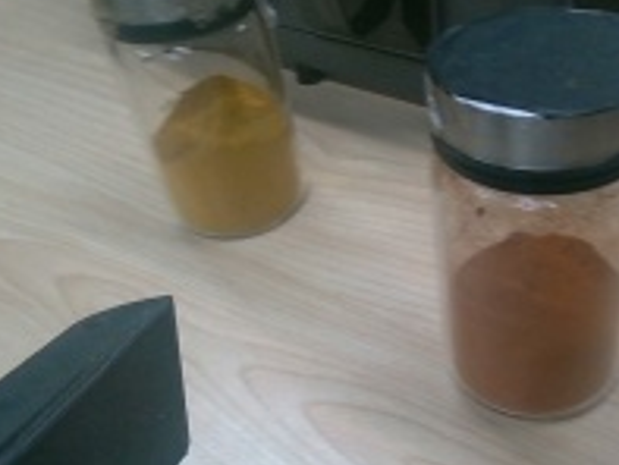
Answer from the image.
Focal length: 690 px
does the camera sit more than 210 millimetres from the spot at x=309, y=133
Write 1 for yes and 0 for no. 1
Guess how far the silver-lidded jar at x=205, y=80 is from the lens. Looks like 253 millimetres.
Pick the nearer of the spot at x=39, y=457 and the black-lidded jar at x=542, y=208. Going with the spot at x=39, y=457.
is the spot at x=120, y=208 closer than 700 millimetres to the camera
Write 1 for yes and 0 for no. 1
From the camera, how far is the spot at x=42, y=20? Depth: 557 millimetres.
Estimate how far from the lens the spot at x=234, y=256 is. It's about 291 millimetres away.
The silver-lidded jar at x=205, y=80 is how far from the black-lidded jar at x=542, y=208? Just about 144 millimetres.
